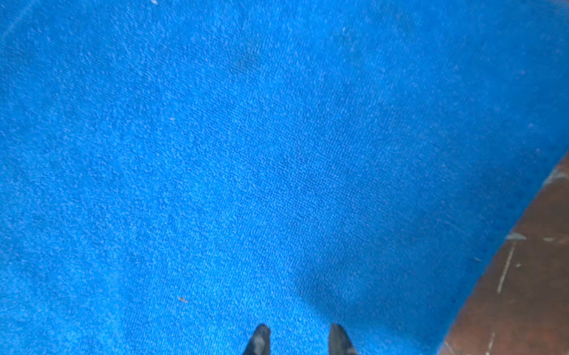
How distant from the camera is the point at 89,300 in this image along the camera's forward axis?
138 millimetres

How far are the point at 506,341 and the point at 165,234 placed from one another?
0.512ft

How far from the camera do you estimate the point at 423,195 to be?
0.101 m

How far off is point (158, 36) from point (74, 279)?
0.405 feet

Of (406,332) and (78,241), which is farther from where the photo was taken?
(78,241)

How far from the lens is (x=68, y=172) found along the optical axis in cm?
13.5

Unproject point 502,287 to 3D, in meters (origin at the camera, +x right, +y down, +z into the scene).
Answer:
(0.090, 0.042, 0.100)

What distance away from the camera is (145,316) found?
0.430 ft

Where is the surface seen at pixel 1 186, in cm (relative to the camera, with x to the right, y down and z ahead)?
(-15.0, 0.5, 14.5)

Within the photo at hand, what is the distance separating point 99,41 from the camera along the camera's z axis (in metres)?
0.126

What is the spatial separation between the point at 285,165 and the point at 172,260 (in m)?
0.070

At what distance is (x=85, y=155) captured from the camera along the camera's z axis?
13.2 cm

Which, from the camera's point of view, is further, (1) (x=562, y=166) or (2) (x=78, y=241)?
(2) (x=78, y=241)

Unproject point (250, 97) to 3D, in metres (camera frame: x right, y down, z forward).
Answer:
(-0.014, -0.032, 0.113)

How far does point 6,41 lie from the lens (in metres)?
0.137

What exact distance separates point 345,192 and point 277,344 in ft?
0.238

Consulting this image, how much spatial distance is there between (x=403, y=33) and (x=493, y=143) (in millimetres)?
52

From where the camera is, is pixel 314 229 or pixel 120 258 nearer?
pixel 314 229

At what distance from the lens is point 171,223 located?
4.90 inches

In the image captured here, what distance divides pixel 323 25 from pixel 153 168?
96 mm

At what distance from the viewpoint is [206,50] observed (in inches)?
4.55
